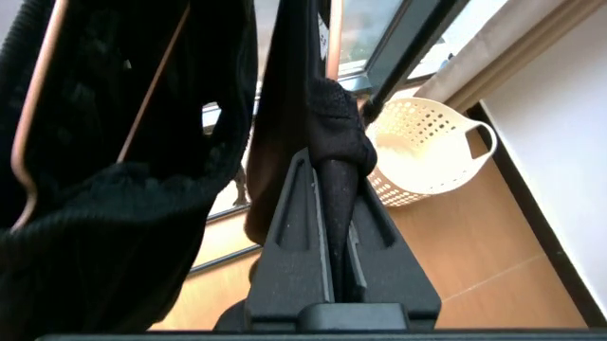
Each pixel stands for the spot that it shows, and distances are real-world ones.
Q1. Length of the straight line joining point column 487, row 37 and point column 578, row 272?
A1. 106.0 cm

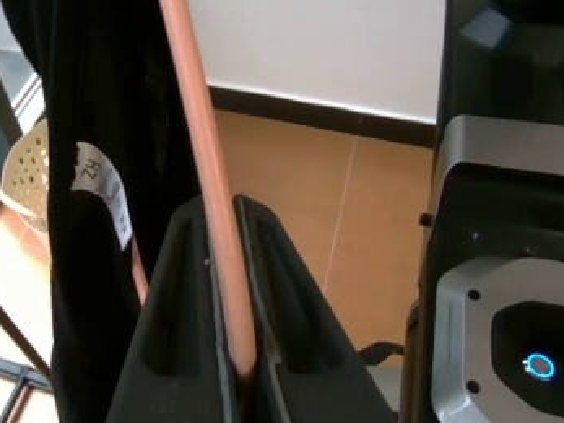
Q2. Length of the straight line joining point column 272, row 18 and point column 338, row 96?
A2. 30.0 cm

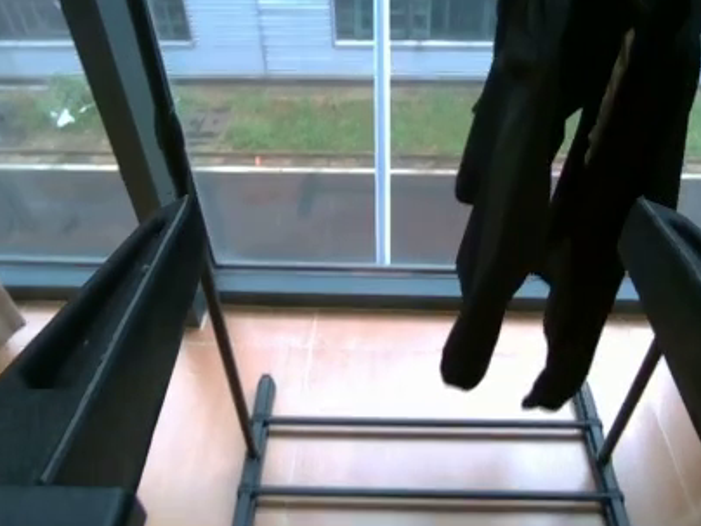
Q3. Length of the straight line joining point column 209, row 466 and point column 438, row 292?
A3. 72.2 cm

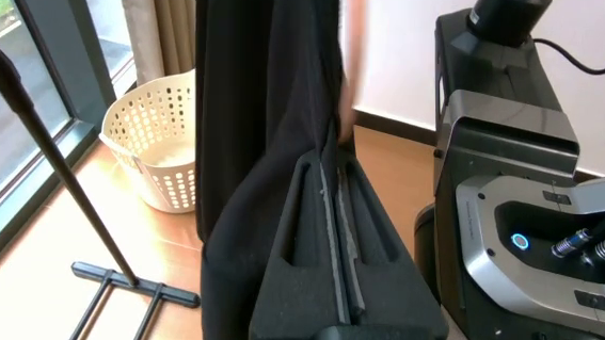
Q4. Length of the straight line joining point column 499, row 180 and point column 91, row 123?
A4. 143.2 cm

